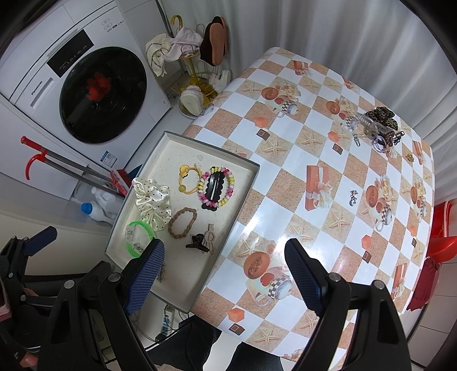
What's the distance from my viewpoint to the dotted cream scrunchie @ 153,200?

Around 29.2cm.

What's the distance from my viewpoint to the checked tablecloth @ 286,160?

Around 33.4cm.

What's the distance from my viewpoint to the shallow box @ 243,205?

Around 31.8cm.

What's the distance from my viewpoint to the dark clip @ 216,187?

Around 32.2cm.

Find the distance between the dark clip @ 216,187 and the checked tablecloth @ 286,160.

Around 15.1cm.

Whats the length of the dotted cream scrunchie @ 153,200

Around 10.1cm.

